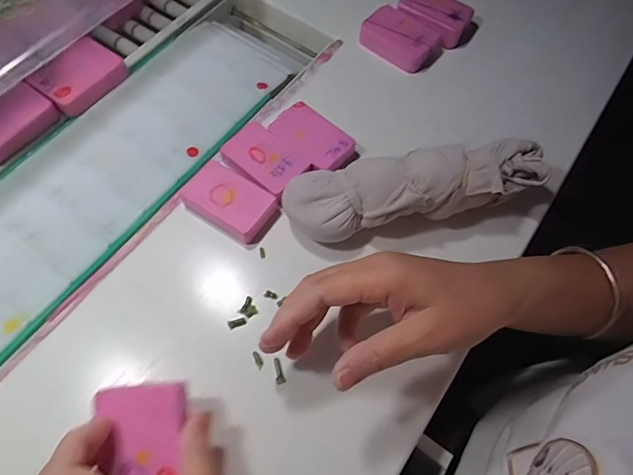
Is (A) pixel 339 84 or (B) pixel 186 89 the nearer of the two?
(B) pixel 186 89

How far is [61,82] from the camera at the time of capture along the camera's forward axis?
41.4 cm

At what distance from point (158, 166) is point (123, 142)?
0.126 feet

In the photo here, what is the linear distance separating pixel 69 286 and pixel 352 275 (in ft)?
0.720

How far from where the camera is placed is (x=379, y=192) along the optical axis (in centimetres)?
35.0

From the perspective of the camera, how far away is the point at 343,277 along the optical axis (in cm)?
27.4

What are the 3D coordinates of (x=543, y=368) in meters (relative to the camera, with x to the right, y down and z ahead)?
(0.219, 0.126, 0.452)

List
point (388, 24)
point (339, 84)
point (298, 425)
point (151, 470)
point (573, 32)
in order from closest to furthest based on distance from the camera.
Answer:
point (151, 470) < point (298, 425) < point (388, 24) < point (573, 32) < point (339, 84)

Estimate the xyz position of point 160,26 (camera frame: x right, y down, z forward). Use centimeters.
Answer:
(-16.3, -22.0, 49.0)

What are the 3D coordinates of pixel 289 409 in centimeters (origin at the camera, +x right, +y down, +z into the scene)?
(-1.8, 11.9, 32.4)

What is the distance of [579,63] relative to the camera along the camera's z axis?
0.699m

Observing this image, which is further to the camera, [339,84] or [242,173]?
[339,84]

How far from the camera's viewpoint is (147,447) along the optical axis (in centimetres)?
27.2

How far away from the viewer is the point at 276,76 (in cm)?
45.6

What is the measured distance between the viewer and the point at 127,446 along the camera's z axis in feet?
0.897

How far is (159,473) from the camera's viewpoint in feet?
0.887

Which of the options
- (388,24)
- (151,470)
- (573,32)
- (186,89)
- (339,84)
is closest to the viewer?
(151,470)

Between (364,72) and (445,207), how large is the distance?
51.7 cm

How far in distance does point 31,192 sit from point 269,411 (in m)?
0.257

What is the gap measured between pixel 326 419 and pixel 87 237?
0.742 feet

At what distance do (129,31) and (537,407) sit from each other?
0.508 metres

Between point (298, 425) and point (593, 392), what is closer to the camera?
point (593, 392)

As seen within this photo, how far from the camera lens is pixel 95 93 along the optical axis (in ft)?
1.368
